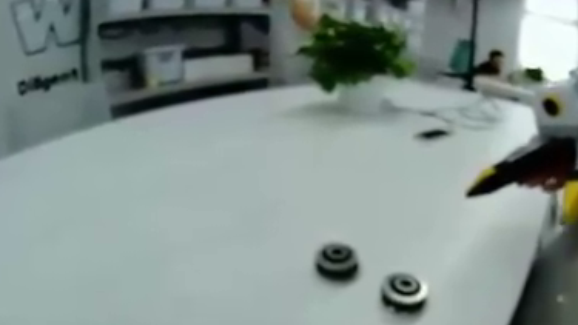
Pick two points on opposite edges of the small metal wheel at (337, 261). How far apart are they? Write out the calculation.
True span ≈ 3.9 cm
Endpoints: (316, 261), (356, 261)
Apparent span = 356 - 316 = 40 px
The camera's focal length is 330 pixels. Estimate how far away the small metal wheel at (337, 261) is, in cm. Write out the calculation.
Distance = focal length * true span / apparent span = 330 * 3.9 / 40 = 32.2 cm
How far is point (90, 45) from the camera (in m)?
1.49
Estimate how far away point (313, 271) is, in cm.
32.7
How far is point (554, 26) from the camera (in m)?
3.48
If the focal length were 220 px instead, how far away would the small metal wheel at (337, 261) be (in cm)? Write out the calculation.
Distance = focal length * true span / apparent span = 220 * 3.9 / 40 = 21.4 cm
